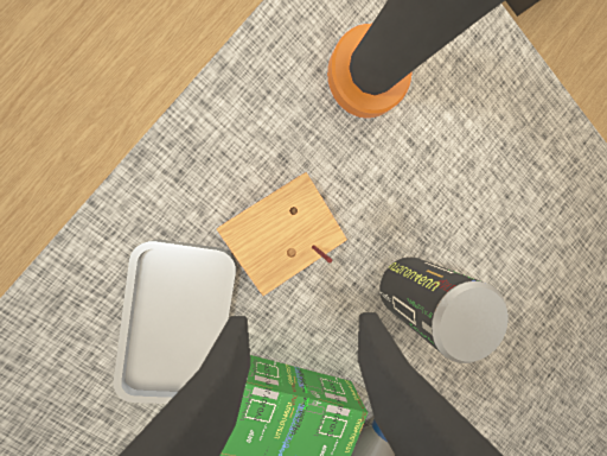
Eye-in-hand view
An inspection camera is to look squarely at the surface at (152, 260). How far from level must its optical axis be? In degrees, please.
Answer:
90
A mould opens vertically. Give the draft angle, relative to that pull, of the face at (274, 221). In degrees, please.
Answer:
90
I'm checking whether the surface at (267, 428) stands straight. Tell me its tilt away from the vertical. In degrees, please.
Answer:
90
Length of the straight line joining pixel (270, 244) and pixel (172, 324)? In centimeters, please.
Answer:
14.2
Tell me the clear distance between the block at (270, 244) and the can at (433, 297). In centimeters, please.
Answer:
7.7
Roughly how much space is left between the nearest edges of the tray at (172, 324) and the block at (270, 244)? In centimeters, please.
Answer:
0.9
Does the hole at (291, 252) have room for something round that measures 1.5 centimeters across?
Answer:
No.
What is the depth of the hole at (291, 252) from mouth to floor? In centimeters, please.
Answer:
0.7
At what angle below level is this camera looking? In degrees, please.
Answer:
79
